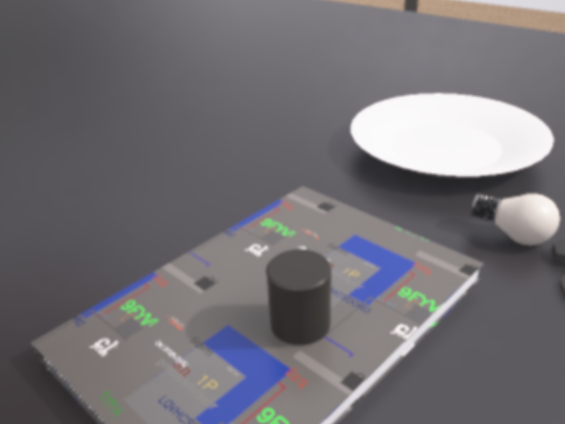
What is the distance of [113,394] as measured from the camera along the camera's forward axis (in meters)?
0.243

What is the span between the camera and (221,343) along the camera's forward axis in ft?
0.881

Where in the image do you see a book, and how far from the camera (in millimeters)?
(226, 362), 257 millimeters

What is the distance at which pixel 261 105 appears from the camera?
583 millimetres

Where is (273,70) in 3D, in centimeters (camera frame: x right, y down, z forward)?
(-1.1, -17.6, 68.1)

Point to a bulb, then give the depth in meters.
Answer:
(519, 216), 0.336 meters

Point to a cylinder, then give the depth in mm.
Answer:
[299, 296], 246 mm

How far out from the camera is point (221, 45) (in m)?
0.787

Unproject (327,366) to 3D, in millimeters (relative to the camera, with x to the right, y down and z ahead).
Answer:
(22, 76, 253)

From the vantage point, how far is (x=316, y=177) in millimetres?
443

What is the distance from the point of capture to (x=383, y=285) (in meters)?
0.303

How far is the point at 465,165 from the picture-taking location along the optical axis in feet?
1.443

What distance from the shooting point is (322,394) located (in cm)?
23.8

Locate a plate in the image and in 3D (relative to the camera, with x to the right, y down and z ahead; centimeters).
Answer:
(451, 134), at (15.6, -7.1, 49.3)
